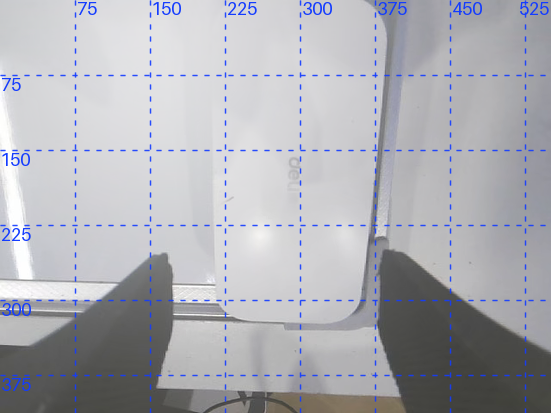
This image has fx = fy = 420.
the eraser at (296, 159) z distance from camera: 15.8 cm
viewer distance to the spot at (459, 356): 7.6 cm
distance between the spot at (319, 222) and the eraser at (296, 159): 2.7 cm
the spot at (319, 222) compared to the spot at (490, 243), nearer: the spot at (319, 222)
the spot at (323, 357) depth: 23.4 cm
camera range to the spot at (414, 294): 9.6 cm
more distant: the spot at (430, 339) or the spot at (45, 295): the spot at (45, 295)
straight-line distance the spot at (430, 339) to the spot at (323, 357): 15.9 cm
